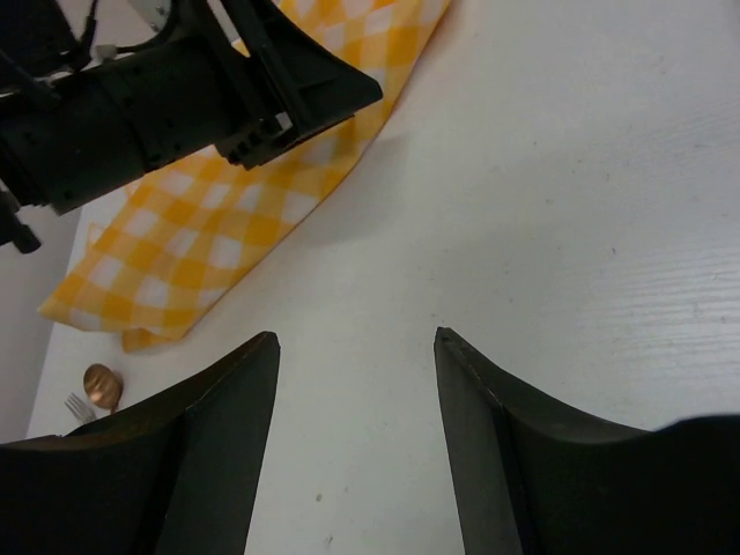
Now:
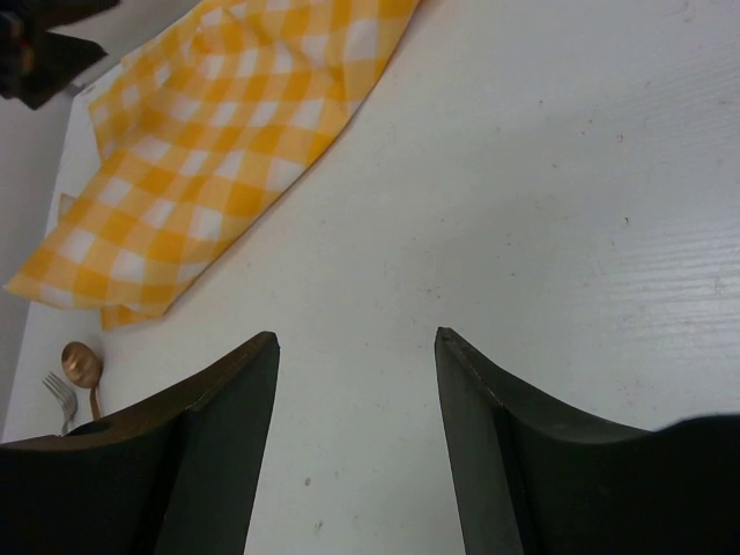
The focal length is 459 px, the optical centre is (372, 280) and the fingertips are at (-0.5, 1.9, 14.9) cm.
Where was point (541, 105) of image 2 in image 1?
[535, 146]
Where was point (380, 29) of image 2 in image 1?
[388, 74]
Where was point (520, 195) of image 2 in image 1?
[517, 228]
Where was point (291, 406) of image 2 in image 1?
[303, 424]
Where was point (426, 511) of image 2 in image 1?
[430, 524]
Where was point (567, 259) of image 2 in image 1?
[560, 287]
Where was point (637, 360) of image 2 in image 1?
[625, 379]
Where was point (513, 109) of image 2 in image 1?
[510, 149]
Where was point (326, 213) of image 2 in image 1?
[338, 243]
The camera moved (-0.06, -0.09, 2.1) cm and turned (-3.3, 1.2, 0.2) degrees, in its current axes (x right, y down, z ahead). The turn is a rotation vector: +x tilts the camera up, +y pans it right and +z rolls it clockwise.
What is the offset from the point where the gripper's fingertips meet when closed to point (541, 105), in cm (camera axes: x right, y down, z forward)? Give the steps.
Match in image 1: (535, 146)
Lens distortion: small
Without the rotation = (535, 146) rotated by (3.3, -1.2, -0.2) degrees = (527, 117)
Disparity in x = 527 - 541 = -14 px
Pixels from centre = 527 - 372 = 155 px
Depth = (focal length × move right - pixels from centre × move ahead) / disparity = (459 × (-0.06) - 155 × 2.1) / (-14) = (-27.54 - 325.5) / (-14) = -353.04 / (-14) = 25.2 cm
Right of the camera ≈ 9.4 cm
Down from the camera ≈ -9.8 cm
Offset = (right, down, depth) - fingertips = (9.4, -9.8, 25.2) - (-0.5, 1.9, 14.9) = (9.9, -11.7, 10.3) cm
Between the fingers? no
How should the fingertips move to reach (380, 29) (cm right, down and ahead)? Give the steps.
Match in image 1: (388, 74)
Lens distortion: small, but the point shifts too little to triangulate reliably
Estimated depth ≈ 31.3 cm
Right of the camera ≈ 0.6 cm
Down from the camera ≈ -17.3 cm
Offset = (right, down, depth) - fingertips = (0.6, -17.3, 31.3) - (-0.5, 1.9, 14.9) = (1.1, -19.2, 16.4) cm
Between the fingers? no
